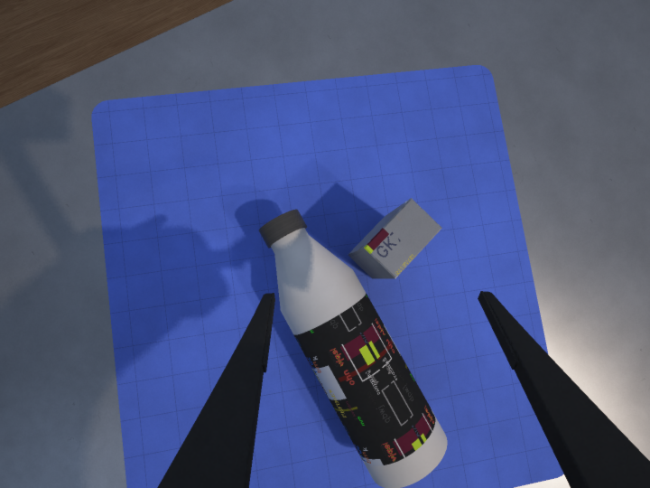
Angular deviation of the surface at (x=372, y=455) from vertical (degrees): 43
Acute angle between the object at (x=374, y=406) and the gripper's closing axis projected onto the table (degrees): 61
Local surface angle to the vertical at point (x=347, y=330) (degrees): 84
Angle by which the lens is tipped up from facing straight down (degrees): 7
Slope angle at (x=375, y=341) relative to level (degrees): 33
